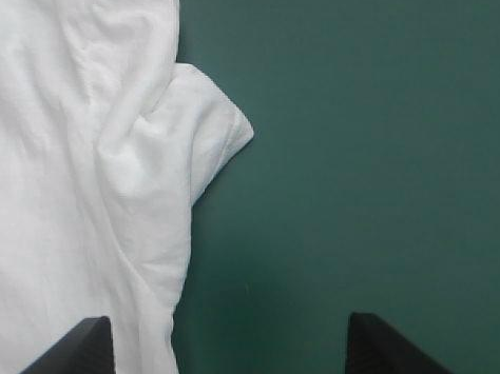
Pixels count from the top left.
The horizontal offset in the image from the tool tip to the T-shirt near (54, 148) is 98 mm left.
